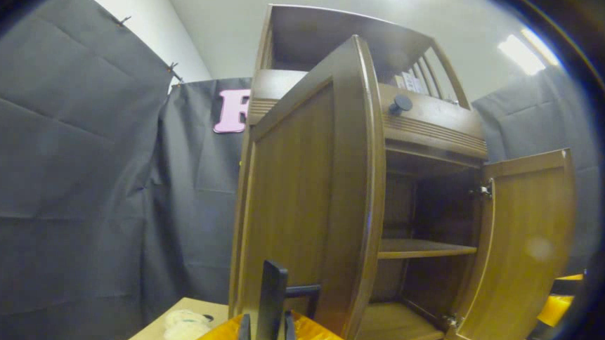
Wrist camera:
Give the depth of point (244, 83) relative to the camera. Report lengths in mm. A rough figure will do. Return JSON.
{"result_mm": 1336}
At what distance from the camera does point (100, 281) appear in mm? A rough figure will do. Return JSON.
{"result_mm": 551}
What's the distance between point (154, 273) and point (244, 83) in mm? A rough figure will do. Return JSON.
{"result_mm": 1408}
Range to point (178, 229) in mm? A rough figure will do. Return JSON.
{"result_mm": 1009}
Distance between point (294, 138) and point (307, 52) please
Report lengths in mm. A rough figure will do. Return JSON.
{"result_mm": 768}
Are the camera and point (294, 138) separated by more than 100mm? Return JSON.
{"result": true}
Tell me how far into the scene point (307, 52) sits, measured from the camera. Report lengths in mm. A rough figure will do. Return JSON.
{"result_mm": 841}
